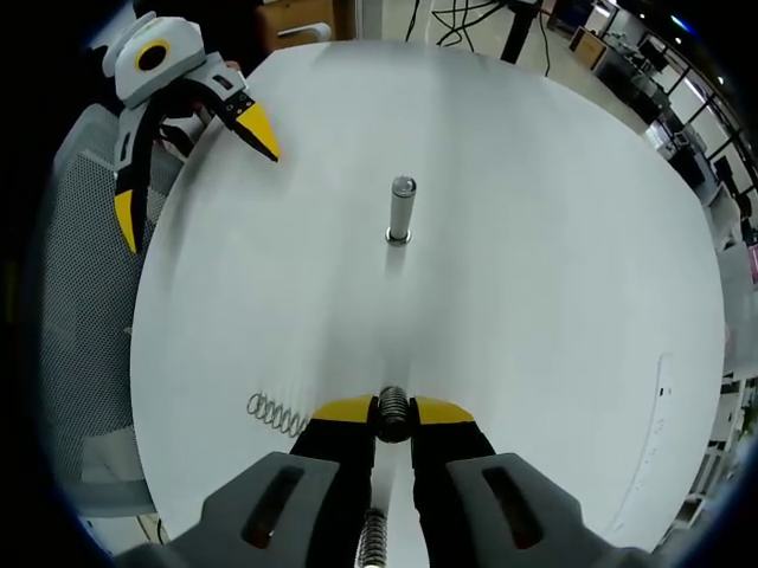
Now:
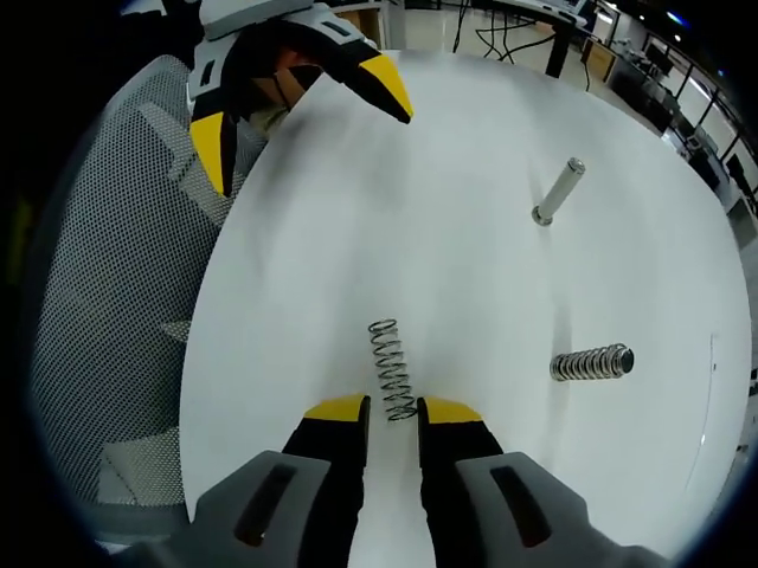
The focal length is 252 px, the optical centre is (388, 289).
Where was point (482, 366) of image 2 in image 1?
[312, 388]
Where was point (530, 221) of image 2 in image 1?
[384, 244]
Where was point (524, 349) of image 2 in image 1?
[353, 378]
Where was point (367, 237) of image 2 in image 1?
[233, 270]
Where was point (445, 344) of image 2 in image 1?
[282, 367]
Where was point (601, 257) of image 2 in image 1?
[480, 278]
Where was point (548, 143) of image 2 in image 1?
[449, 141]
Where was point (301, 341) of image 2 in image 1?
[193, 356]
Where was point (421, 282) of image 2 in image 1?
[266, 312]
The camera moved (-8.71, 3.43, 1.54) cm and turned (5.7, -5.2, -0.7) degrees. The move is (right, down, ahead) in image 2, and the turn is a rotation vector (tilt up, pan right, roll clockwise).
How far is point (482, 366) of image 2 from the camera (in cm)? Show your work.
In image 1: (312, 388)
Lens distortion: too large to triangulate
Estimated depth ≈ 12.7 cm
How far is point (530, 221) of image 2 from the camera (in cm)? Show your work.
In image 1: (384, 244)
Lens distortion: too large to triangulate
Estimated depth ≈ 15.3 cm
